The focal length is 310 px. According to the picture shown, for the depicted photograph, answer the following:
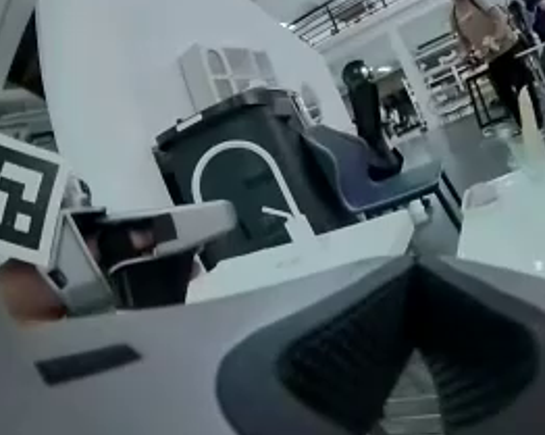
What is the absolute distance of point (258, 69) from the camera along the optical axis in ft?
9.73

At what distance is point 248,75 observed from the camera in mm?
2838

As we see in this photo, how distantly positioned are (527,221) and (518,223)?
0.048 feet

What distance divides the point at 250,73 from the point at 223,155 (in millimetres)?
1957

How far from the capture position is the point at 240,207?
4.121 ft

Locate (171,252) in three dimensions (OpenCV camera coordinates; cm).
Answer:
(-6.6, 2.4, 23.0)

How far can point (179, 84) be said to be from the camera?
252.8 cm

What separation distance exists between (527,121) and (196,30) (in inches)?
118.79

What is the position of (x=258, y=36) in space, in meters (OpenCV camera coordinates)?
(-0.285, -1.996, 3.342)

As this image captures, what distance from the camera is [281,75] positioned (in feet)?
11.37

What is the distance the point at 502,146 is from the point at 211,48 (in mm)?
2672

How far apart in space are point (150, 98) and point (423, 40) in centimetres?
477.6

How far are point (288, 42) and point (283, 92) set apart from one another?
300.7 cm

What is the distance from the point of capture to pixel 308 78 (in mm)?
3921

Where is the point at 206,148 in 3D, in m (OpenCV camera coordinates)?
(-0.255, -0.248, 1.261)

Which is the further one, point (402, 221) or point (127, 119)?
point (127, 119)

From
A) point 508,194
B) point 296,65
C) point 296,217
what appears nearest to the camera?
point 508,194

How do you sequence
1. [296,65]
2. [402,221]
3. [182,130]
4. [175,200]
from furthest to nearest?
[296,65] > [175,200] > [182,130] > [402,221]

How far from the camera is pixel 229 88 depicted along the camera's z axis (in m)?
2.62

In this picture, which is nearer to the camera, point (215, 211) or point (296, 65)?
point (215, 211)

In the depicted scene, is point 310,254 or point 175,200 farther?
point 175,200

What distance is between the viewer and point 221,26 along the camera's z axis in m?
2.96

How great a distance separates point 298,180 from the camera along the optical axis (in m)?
1.21
